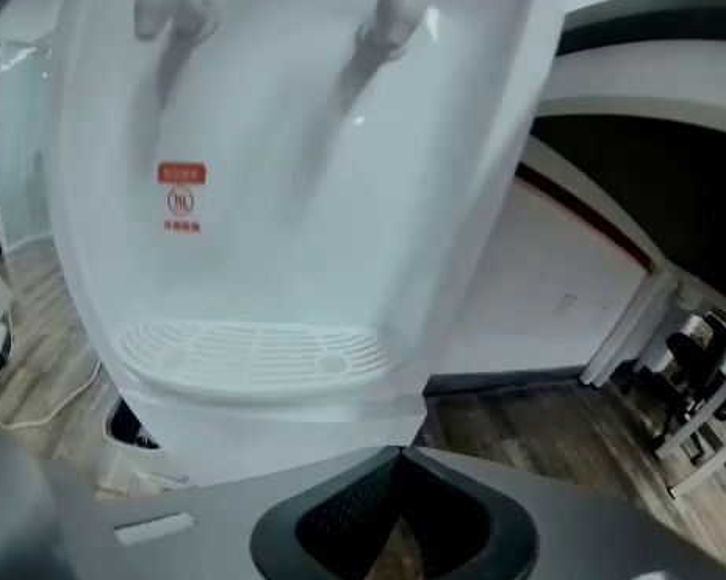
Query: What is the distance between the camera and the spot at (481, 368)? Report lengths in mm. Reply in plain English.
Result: The range from the camera to the spot at (481, 368) is 647 mm.
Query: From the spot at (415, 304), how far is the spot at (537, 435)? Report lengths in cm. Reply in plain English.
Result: The segment joining the spot at (415, 304) and the spot at (537, 435) has a length of 77.3 cm.
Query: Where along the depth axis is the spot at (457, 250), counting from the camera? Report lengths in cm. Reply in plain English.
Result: Relative to the camera, the spot at (457, 250) sits at a depth of 15.5 cm.
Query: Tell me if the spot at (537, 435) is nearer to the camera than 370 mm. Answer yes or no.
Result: No.
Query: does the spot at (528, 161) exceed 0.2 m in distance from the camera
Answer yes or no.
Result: Yes.
